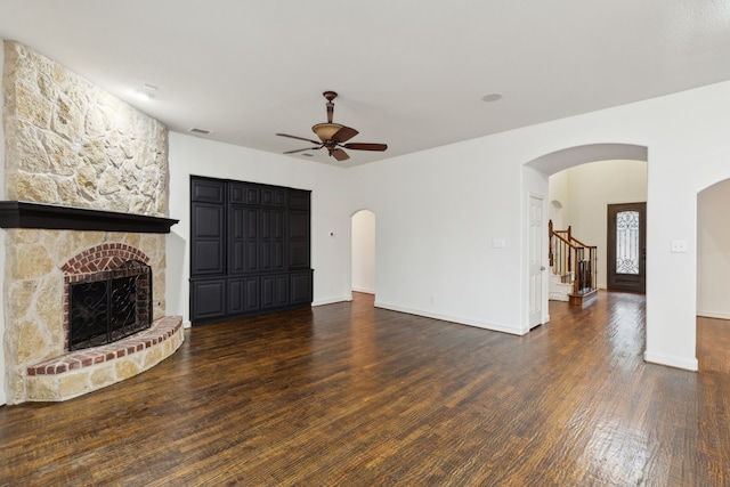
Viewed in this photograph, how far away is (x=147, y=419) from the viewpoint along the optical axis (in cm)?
269

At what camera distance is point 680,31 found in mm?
2699

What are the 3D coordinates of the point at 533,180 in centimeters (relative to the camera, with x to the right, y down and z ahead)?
(247, -92, 528)

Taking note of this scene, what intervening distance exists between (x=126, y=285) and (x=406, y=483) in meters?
3.80

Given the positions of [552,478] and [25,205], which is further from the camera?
[25,205]

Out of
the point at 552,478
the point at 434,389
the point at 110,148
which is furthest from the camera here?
the point at 110,148

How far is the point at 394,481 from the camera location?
2004mm

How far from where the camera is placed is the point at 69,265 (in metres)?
3.39

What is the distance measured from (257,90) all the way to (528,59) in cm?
267

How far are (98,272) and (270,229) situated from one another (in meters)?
3.04

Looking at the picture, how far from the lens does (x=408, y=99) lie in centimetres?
401

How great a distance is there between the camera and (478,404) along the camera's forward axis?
2.94 m

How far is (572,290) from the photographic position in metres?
7.65

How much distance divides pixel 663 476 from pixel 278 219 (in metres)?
5.93

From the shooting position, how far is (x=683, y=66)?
10.6ft

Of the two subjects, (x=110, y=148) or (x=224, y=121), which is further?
(x=224, y=121)

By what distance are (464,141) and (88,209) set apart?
4916mm

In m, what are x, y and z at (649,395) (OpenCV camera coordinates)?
(2.45, 1.31, 3.10)

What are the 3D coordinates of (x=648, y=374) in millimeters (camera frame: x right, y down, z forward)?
(2803, 1297, 3551)

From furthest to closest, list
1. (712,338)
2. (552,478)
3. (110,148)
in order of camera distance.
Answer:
1. (712,338)
2. (110,148)
3. (552,478)

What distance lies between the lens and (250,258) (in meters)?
6.22

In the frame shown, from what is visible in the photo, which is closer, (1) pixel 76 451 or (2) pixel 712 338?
(1) pixel 76 451

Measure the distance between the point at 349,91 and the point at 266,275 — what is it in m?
3.76
